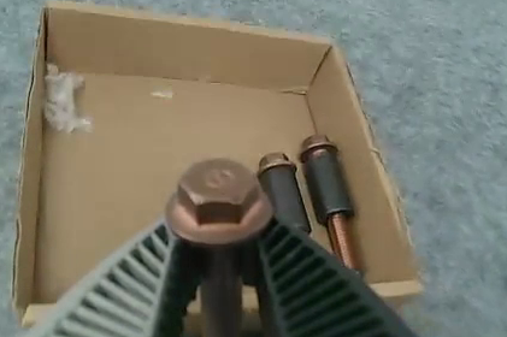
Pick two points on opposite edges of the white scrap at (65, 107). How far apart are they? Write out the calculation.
Real span ~ 3.1 cm
Endpoints: (61, 71), (69, 133)
Span in the image = sqrt((69 - 61)**2 + (133 - 71)**2) = 63 px
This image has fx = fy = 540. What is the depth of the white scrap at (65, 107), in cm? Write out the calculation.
Depth = focal length * real span / span in the image = 540 * 3.1 / 63 = 26.6 cm
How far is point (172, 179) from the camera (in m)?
0.266
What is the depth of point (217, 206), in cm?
10.2
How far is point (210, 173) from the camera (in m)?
0.107
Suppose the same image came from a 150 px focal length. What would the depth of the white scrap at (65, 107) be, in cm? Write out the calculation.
Depth = focal length * real span / span in the image = 150 * 3.1 / 63 = 7.4 cm
